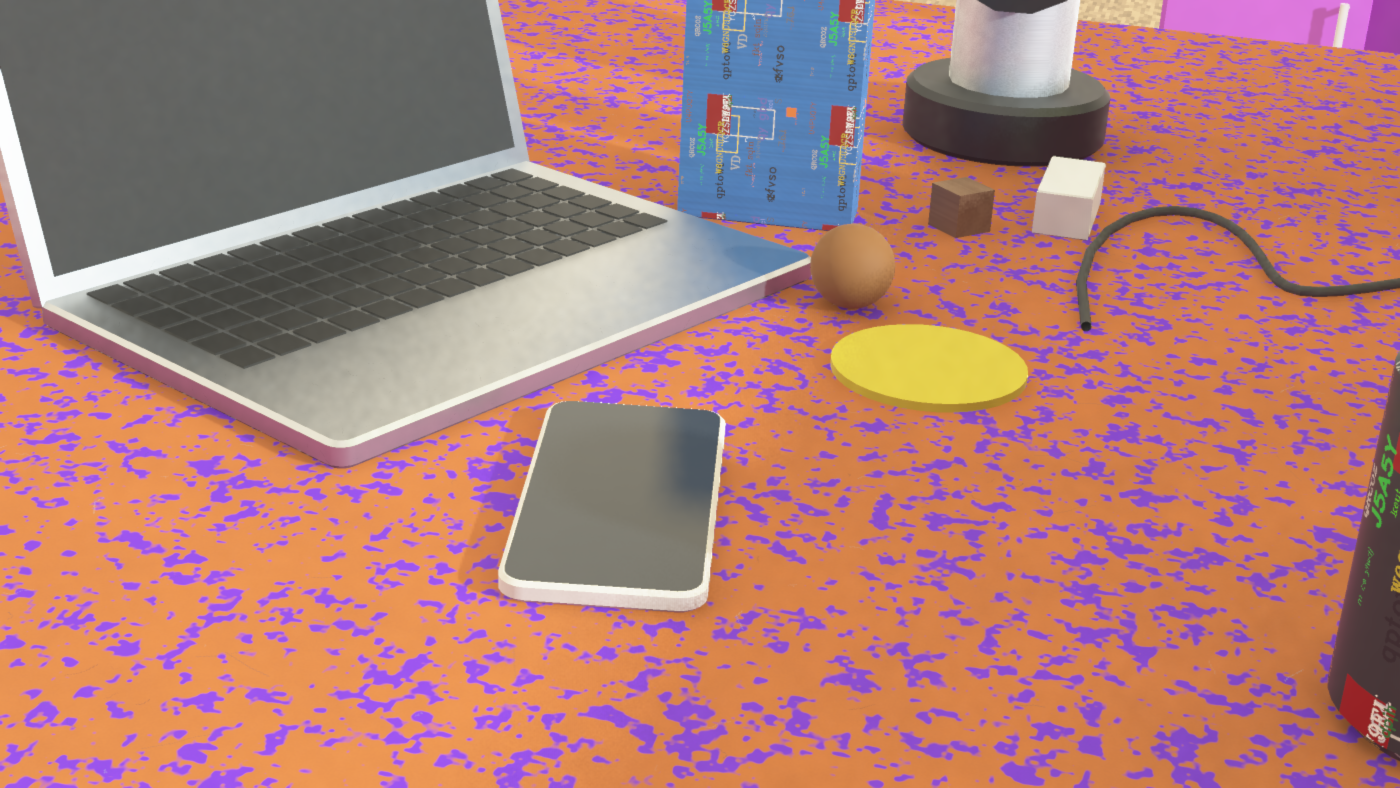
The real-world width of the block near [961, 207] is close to 3.3 cm.
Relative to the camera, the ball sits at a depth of 89.8 cm.
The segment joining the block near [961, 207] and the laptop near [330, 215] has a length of 32.1 cm.
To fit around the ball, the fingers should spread 3.9 cm.
